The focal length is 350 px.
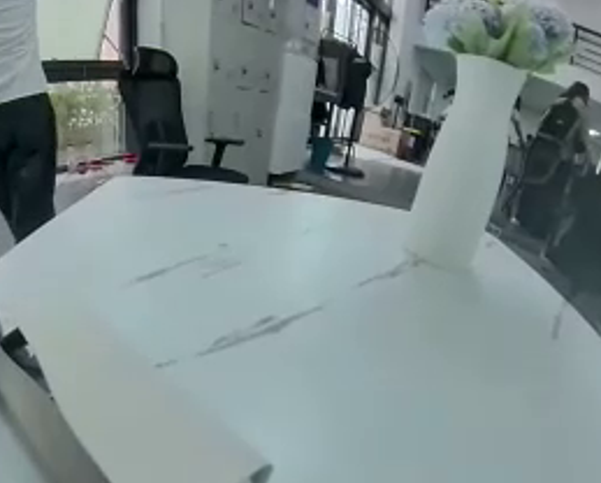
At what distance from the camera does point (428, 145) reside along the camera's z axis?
252.02 inches

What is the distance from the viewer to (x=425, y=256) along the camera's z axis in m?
0.451

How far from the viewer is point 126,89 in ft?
5.821

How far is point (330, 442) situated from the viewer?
0.168 metres

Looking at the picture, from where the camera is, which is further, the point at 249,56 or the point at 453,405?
the point at 249,56

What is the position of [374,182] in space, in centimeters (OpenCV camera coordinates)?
(76.8, -61.4, 390.6)

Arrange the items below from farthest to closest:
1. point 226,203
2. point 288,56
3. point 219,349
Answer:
point 288,56
point 226,203
point 219,349

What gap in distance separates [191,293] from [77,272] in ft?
0.359

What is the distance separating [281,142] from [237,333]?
3.095 m

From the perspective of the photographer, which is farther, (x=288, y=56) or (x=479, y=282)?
(x=288, y=56)

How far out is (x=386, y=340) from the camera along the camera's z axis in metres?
0.274

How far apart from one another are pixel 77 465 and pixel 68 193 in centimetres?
223.7

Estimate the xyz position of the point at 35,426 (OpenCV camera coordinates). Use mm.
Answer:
(-116, 79, 110)

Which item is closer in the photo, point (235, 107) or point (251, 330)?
point (251, 330)

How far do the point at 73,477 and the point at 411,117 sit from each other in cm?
723.1

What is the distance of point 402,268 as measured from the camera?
1.378 feet

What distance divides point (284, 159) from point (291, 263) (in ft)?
9.937

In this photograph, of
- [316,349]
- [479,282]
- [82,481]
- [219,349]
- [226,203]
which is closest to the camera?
[82,481]

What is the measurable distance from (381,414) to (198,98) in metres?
2.451

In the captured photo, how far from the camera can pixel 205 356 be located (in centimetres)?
20.6

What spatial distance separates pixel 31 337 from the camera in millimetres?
151

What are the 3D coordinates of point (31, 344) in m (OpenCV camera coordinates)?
(-0.145, 0.050, 0.147)

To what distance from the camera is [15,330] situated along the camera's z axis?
154 millimetres
